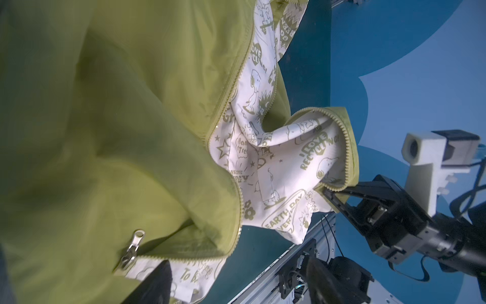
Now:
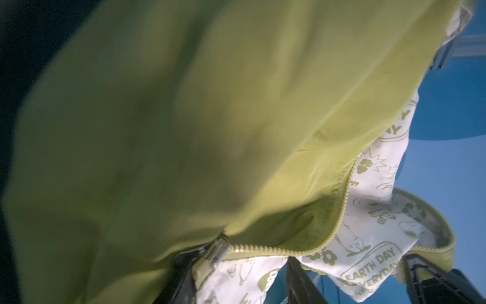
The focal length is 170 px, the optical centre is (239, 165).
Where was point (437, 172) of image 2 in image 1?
[397, 93]
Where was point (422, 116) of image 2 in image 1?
[364, 49]
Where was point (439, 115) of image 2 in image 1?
[378, 41]
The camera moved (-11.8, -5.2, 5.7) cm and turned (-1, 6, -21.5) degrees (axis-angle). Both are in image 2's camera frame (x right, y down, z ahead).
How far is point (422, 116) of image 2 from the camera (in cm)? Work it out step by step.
Same point in image 1: (364, 49)
Lens distortion: small, but non-square pixels can throw off triangulation
Depth ~ 51.0 cm
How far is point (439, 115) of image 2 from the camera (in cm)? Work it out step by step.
Same point in image 1: (378, 41)
Lens distortion: small, but non-square pixels can throw off triangulation
Depth ~ 49.1 cm
